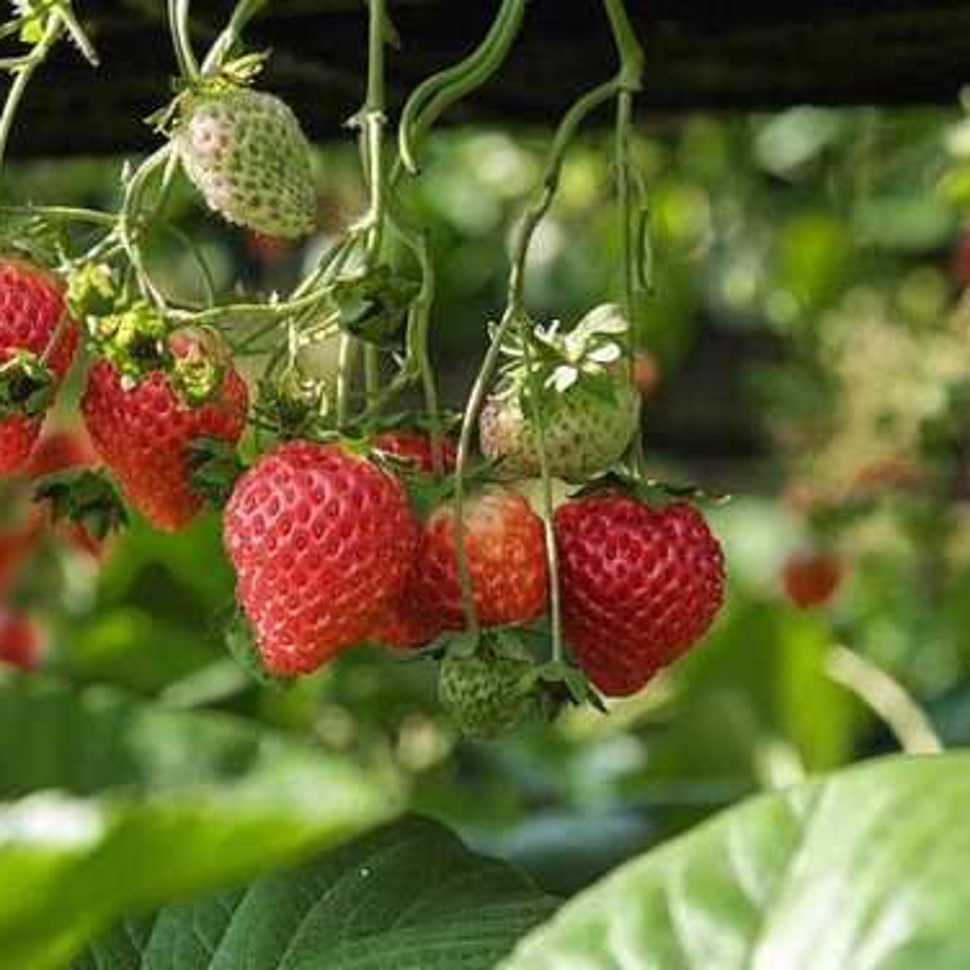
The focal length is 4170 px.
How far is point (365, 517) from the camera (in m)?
0.72
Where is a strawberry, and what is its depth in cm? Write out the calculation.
Location: (316, 550)
Edges: (295, 674), (334, 445)
Size in the image = √((334 − 295)² + (674 − 445)²) = 232 px
Real size ≈ 4.1 cm
Distance = focal length × real size / size in the image = 4170 × 4.1 / 232 = 73.7 cm
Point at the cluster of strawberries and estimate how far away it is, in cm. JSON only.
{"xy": [308, 488], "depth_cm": 72.1}
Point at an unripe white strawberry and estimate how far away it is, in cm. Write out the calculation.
Location: (563, 432)
Edges: (483, 447), (641, 416)
Size in the image = √((641 − 483)² + (447 − 416)²) = 161 px
Real size ≈ 2.9 cm
Distance = focal length × real size / size in the image = 4170 × 2.9 / 161 = 75.1 cm
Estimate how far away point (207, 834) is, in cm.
50.0
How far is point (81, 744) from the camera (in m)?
0.53
